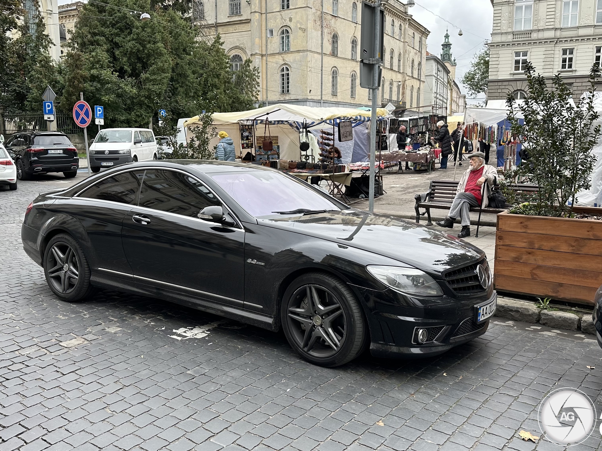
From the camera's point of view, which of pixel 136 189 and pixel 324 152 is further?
pixel 324 152

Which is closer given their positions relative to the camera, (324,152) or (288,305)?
(288,305)

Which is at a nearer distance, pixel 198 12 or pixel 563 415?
pixel 563 415

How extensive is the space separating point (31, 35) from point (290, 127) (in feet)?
70.6

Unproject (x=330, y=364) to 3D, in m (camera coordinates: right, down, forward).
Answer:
(0.22, 1.02, 4.17)

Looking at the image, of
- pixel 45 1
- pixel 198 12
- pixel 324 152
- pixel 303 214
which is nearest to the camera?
pixel 303 214

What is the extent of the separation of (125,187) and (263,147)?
15331 mm

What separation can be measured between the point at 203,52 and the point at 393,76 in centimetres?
3933

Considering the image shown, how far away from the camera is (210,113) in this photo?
1324 centimetres

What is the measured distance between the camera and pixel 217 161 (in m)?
5.89

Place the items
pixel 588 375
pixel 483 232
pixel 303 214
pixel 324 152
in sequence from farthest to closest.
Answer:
pixel 324 152 > pixel 483 232 > pixel 303 214 > pixel 588 375

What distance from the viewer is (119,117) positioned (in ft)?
109

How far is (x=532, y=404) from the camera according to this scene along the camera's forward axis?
374cm

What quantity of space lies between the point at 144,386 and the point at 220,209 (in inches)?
60.0

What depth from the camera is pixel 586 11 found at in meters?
46.1

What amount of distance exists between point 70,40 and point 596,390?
3598 centimetres

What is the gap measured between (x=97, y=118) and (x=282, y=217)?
2103 cm

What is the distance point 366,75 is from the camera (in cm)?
728

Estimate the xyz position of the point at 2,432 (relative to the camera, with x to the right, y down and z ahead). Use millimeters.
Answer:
(-1714, 1191, 3212)

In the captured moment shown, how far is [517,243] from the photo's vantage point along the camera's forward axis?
579 centimetres

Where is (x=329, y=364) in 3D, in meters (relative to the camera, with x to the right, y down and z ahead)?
(0.20, 1.02, 4.17)

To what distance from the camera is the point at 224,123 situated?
64.5 ft

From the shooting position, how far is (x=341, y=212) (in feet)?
17.4
